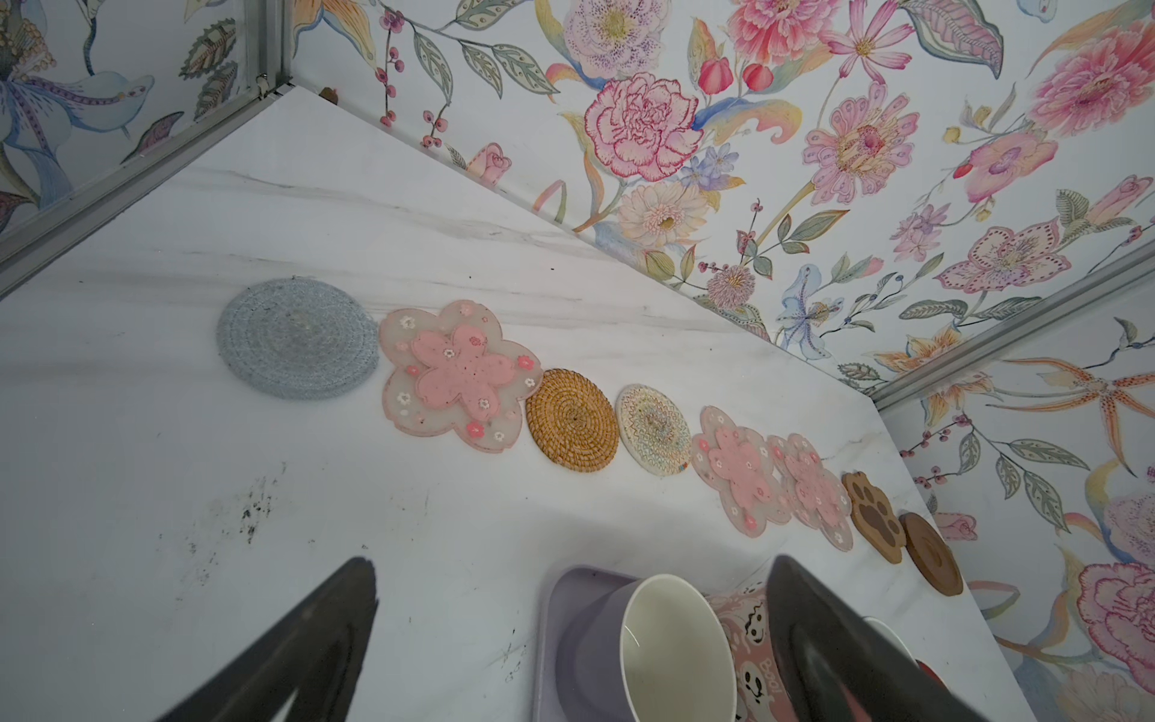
Estimate how far the grey coaster at [294, 329] lies from the brown paw coaster at [872, 512] in the physical scene. (in inches)
29.6 inches.
2 inches of clearance, enough for the brown disc at [571, 419]? Write 1 for yes and 0 for no.
0
